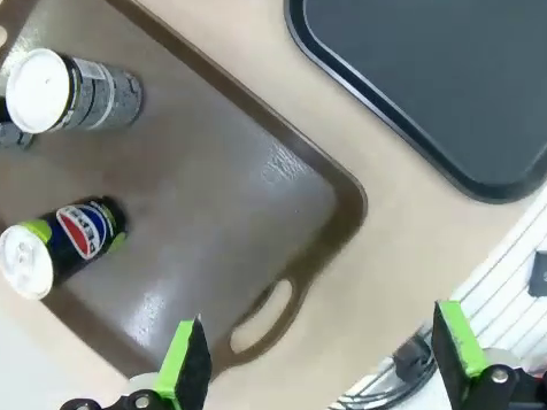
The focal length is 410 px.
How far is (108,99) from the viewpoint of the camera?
274 millimetres

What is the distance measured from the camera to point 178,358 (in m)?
0.112

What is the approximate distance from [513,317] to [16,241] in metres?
0.562

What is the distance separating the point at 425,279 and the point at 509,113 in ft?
0.526

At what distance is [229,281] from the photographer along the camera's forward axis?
35.9 centimetres

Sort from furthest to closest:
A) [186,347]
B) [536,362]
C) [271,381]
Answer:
[536,362] > [271,381] > [186,347]

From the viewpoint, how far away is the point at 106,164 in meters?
0.350

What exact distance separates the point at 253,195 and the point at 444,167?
156mm

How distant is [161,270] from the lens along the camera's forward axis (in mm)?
365

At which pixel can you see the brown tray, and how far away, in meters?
(230, 179), 0.339 meters

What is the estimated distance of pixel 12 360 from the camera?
0.429 meters

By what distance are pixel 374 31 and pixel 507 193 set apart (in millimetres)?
171

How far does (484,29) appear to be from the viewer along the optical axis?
0.287 meters

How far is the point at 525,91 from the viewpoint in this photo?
0.293 meters

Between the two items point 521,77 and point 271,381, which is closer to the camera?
point 521,77

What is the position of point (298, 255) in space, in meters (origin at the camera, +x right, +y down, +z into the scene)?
(0.020, 0.042, 0.345)

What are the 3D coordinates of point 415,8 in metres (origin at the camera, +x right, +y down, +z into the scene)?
(0.111, -0.157, 0.291)
